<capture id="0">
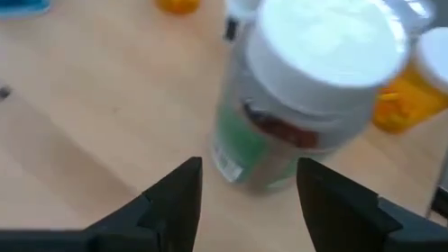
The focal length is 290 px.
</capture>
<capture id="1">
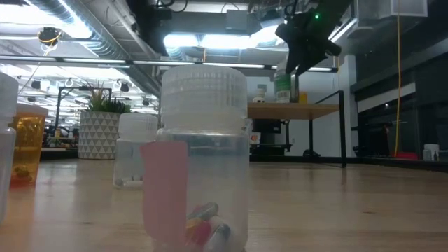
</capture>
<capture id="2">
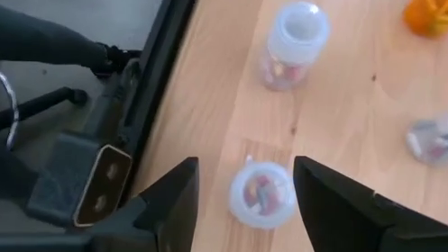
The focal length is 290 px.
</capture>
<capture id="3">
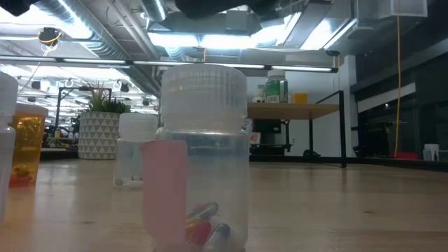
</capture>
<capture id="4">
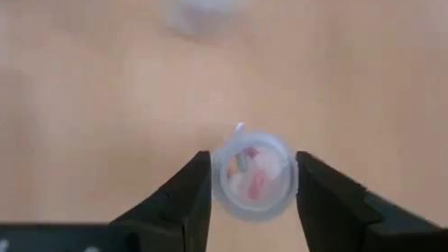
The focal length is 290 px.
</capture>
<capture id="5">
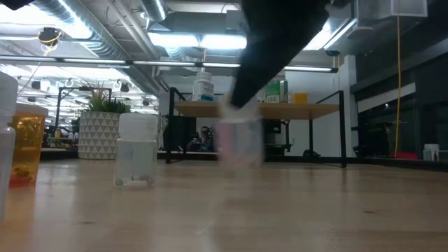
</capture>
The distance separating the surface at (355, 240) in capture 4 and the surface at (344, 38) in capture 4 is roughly one hundred eighty-four millimetres.
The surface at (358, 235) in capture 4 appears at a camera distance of sixty-two millimetres.
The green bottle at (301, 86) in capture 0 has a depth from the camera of eighty-five millimetres.
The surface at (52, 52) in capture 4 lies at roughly one hundred sixty-four millimetres from the camera.
